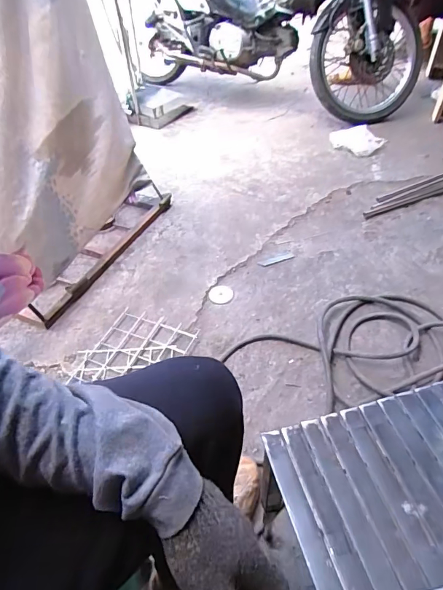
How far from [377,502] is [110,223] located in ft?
4.072

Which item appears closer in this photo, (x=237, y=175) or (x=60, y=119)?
(x=60, y=119)

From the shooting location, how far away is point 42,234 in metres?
1.034

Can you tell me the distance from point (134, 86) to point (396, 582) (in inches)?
86.03

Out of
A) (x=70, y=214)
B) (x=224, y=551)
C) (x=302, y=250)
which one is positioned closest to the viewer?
(x=224, y=551)

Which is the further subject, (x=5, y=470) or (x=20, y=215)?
(x=20, y=215)

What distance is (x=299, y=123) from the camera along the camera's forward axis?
1.928 m

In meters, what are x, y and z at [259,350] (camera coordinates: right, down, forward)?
(0.098, 0.143, 1.041)

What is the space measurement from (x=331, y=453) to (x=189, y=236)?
3.438 feet

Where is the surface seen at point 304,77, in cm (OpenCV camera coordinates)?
(50.1, -131.8, 245.8)

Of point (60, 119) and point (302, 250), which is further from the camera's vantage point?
point (302, 250)

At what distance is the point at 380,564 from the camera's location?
1.266 ft

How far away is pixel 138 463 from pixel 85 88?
1122mm

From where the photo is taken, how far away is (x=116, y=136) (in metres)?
1.234

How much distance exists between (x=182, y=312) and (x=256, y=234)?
1.358 feet

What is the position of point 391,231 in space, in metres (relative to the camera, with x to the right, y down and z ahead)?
(0.575, -0.216, 1.372)

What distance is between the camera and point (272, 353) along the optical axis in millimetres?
1033

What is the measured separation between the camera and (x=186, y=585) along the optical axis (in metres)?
0.314

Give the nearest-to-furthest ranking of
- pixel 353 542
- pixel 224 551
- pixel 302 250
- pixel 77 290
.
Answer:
pixel 224 551 < pixel 353 542 < pixel 77 290 < pixel 302 250

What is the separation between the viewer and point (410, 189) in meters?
1.511

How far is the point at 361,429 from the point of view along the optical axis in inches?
18.81

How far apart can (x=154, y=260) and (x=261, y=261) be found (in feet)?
1.135

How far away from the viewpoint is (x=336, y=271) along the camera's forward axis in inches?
48.95
